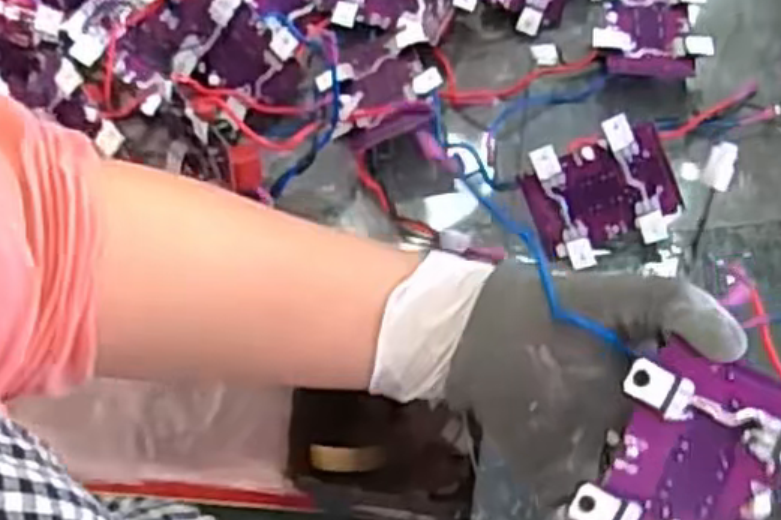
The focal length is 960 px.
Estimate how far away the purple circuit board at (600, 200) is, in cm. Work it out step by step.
Edge pixels: (535, 225), (673, 166)
Physical size ≈ 10.1 cm
Size in the image = sqrt((673 - 535)^2 + (225 - 166)^2) = 150 px
Distance from the camera = focal length * physical size / size in the image = 960 * 10.1 / 150 = 64.6 cm
